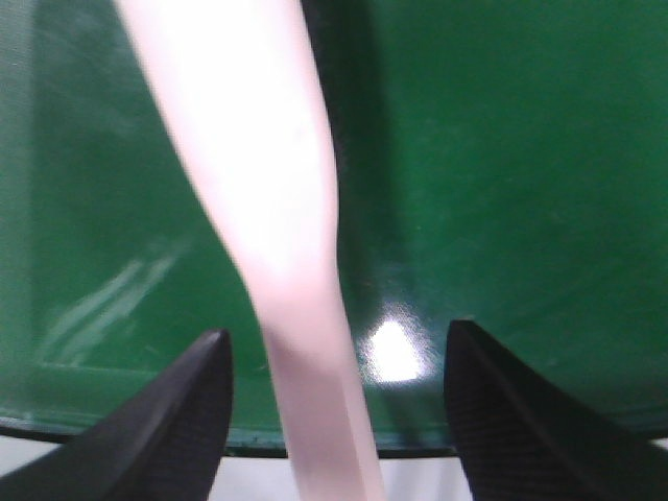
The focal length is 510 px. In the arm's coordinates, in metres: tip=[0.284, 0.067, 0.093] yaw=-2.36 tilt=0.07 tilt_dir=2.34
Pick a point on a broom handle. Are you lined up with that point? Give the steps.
Broom handle: at (262, 188)
Spot straight below the gripper: (335, 296)
Gap right in the picture: about -0.018 m
Gap up in the picture: about 0.037 m
Picture right, in the arm's axes = (cos(yaw), sin(yaw)) = (cos(-2.36), sin(-2.36)) = (-0.710, -0.704)
Picture up, in the arm's axes = (-sin(yaw), cos(yaw)) = (0.704, -0.710)
Move = gap right * picture right + gap up * picture up = -0.018 * (-0.710, -0.704) + 0.037 * (0.704, -0.710) = (0.039, -0.014) m
Target = tip + move = (0.284, 0.067) + (0.039, -0.014) = (0.323, 0.053) m
Distance to move = sqrt(0.039^2 + (-0.014)^2) = 0.041 m
Lined up (within 0.02 m)? 0.041 >= 0.02, so no
